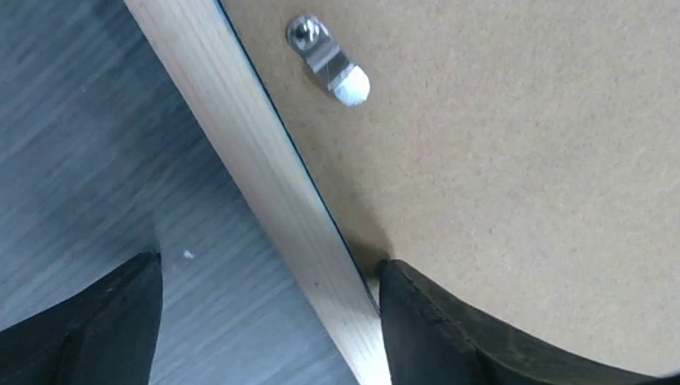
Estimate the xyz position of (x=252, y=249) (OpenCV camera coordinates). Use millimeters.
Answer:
(-25, 16, 151)

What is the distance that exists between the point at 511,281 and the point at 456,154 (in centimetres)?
5.1

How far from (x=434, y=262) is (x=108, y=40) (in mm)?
105

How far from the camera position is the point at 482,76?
0.135 metres

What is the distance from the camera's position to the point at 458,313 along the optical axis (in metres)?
0.102

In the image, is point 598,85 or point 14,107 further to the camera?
point 598,85

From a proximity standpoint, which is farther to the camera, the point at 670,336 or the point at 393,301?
the point at 670,336

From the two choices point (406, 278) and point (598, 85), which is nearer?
point (406, 278)

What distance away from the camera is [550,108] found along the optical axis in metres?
0.144

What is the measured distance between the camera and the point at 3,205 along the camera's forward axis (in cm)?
12.6

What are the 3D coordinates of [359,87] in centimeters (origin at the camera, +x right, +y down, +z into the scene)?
(0.4, -2.4, 12.9)

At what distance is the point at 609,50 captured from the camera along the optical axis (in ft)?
0.457

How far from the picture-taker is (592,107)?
147 mm

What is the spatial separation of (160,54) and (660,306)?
0.177 meters

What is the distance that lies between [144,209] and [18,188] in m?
0.030

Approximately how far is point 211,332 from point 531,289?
9.9 cm

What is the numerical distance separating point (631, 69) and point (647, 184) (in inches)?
1.48

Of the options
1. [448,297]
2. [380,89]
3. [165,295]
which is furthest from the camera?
[165,295]

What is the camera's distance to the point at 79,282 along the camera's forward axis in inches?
5.61

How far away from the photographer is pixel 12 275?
13.6 cm

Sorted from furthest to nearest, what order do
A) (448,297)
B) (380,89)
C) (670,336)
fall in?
(670,336) → (380,89) → (448,297)

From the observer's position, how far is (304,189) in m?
0.132

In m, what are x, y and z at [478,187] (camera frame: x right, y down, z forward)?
(0.036, -0.001, 0.152)
